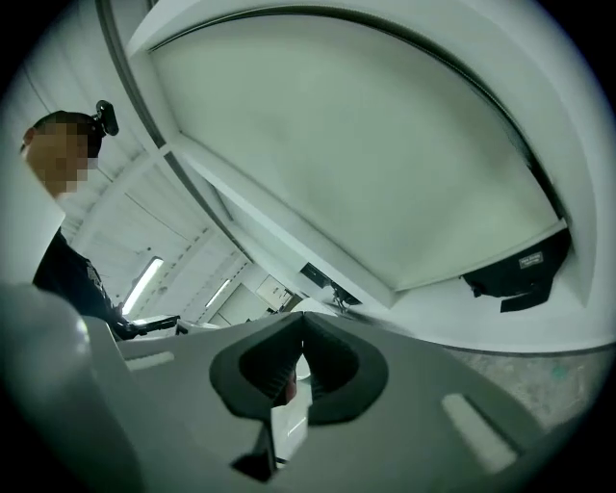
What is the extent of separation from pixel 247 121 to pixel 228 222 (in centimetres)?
236.8

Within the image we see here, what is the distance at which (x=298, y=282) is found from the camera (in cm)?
225.7

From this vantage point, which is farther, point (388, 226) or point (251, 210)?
point (251, 210)

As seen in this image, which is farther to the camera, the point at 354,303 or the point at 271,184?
the point at 354,303

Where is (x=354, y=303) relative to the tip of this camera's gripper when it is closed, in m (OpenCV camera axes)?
(0.339, 0.384, 0.842)

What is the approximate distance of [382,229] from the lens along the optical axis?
470 millimetres

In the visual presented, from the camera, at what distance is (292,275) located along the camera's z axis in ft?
7.459

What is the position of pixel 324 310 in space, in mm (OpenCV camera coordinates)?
(158, 629, 1247)

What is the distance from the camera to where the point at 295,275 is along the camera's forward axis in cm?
227.8

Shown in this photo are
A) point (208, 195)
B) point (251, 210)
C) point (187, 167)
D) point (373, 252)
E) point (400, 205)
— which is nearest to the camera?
point (400, 205)

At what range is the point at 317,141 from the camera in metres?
0.373

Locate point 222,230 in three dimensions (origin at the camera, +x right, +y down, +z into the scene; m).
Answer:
(-1.682, -0.224, 2.631)

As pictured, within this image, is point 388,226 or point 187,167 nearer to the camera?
point 388,226

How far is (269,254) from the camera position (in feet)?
7.601

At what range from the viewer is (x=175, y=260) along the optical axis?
2.131 m

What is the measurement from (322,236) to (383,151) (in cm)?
47.8

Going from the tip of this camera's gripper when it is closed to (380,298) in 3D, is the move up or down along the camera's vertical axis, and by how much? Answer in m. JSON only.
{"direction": "down", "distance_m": 0.232}

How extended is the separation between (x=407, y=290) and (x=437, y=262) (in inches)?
11.79

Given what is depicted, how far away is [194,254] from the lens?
2341 millimetres

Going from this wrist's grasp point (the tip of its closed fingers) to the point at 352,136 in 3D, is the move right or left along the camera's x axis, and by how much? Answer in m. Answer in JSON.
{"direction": "right", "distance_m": 0.120}

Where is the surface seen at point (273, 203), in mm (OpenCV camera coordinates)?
(-177, -201, 736)

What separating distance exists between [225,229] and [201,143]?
2201 millimetres

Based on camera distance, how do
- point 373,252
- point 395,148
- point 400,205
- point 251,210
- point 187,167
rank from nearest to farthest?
point 395,148
point 400,205
point 373,252
point 251,210
point 187,167

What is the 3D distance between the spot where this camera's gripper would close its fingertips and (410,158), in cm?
38.5

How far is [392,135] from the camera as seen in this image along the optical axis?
25.5 cm

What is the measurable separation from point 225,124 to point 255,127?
0.232 m

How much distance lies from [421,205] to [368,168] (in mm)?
176
